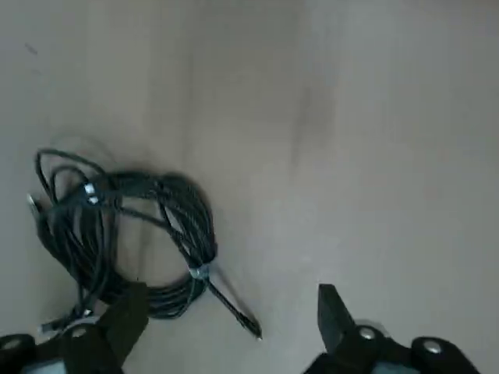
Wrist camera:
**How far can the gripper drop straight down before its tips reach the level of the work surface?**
approx. 11.6 cm

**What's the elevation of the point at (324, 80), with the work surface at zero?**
approx. 0.0 cm

